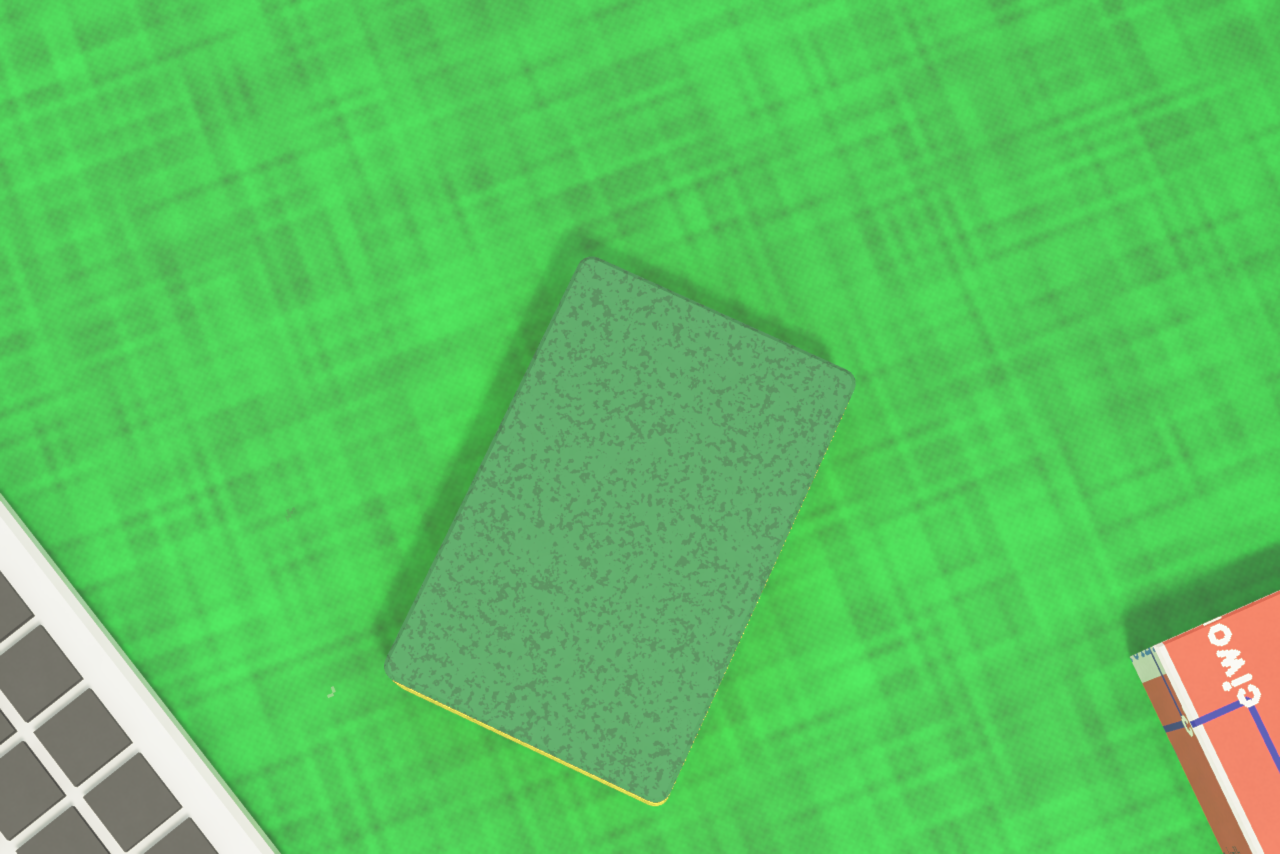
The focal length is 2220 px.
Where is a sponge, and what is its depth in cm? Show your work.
Position in the image: (620, 530)
Edge pixels: (519, 743), (720, 313)
Size in the image = sqrt((720 - 519)^2 + (743 - 313)^2) = 475 px
Physical size: about 11.0 cm
Depth = focal length * physical size / size in the image = 2220 * 11.0 / 475 = 51.4 cm
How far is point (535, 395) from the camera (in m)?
0.516
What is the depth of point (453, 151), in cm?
55.6
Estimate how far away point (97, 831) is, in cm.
50.8
